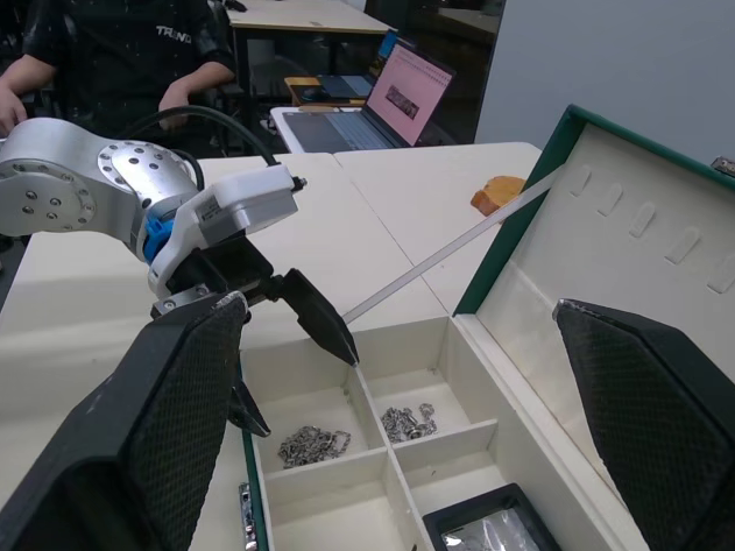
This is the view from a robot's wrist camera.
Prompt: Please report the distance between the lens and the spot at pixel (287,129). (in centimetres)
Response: 115.5 centimetres

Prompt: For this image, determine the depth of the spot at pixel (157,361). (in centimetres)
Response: 6.8 centimetres

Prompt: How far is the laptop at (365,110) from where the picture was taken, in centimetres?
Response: 129.4 centimetres

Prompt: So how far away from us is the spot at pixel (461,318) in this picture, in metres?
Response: 0.355 metres

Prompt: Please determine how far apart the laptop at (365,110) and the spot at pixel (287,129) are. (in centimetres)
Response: 26.2 centimetres

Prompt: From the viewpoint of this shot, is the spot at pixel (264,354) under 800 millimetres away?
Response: yes

